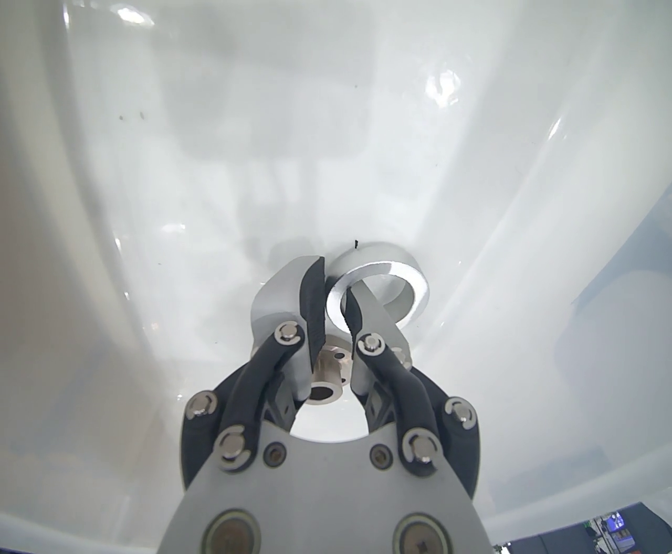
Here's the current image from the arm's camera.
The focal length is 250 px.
1. At what distance from the camera does the spot at pixel (x=586, y=231) appear, in inches?
~4.8 in
2. Can you tell how far the spot at pixel (x=377, y=141) is from the camera, in inches?
~3.6 in
3. Let me know the depth of the spot at pixel (x=90, y=522). Measure in inches.
~4.1 in
